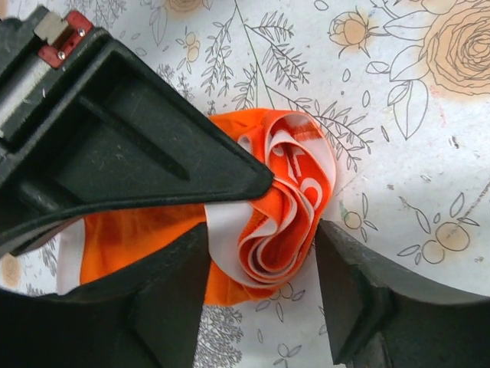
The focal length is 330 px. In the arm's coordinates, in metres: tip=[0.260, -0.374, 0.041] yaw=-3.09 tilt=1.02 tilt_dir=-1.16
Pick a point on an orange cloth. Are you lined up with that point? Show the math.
Orange cloth: at (129, 233)
Where the gripper would land if lowered straight down: (262, 228)
Offset right in the picture ≈ -0.096 m
Offset up in the picture ≈ -0.006 m
Picture right, in the arm's axes = (cos(yaw), sin(yaw)) = (cos(-3.09), sin(-3.09)) = (-0.999, -0.052)
Picture up, in the arm's axes = (-sin(yaw), cos(yaw)) = (0.052, -0.999)
Move = offset right × picture right + offset up × picture up = -0.096 × (-0.999, -0.052) + (-0.006) × (0.052, -0.999) = (0.096, 0.011) m
Goal = tip + move = (0.260, -0.374) + (0.096, 0.011) = (0.356, -0.363) m
Length of the move = √(0.096² + 0.011²) = 0.097 m
Lined up (within 0.02 m)? 0.097 ≥ 0.02, so no
